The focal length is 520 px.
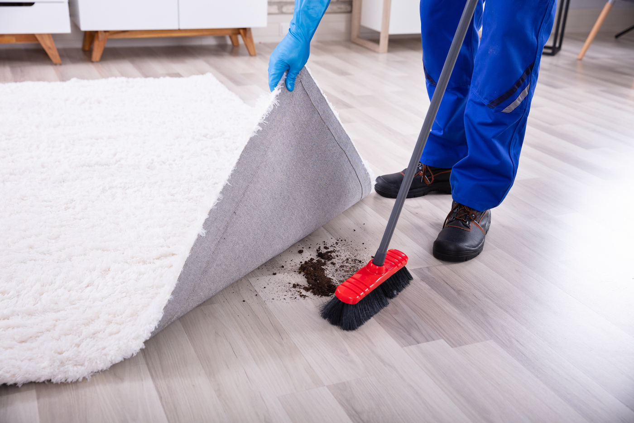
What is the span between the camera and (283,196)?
1073 mm

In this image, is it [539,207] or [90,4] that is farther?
[90,4]

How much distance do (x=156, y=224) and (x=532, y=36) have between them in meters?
0.92

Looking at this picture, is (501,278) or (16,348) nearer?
(16,348)

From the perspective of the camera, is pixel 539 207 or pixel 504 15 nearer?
pixel 504 15

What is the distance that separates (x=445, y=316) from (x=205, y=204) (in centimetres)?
51

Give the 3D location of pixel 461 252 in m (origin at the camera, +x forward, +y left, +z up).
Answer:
(1.18, -0.33, -0.09)

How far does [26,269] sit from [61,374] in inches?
13.3

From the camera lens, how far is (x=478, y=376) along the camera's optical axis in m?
0.85

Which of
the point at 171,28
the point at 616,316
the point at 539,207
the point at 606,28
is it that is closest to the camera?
the point at 616,316

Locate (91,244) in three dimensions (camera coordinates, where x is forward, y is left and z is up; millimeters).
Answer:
(1133, 495, -72)

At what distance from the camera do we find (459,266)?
3.88 ft

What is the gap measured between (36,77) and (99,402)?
7.21 feet

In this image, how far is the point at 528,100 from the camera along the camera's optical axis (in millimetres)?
1120

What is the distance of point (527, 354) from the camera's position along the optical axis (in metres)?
0.90

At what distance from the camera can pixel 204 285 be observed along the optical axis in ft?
3.07

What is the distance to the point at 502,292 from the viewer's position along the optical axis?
108cm

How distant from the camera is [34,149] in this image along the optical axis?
162 cm

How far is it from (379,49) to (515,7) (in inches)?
100

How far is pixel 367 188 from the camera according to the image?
1386mm

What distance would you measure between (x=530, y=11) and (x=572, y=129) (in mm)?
1294

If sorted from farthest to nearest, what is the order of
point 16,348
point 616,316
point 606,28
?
point 606,28, point 616,316, point 16,348

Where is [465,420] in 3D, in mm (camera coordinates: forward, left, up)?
(763, -220, -310)
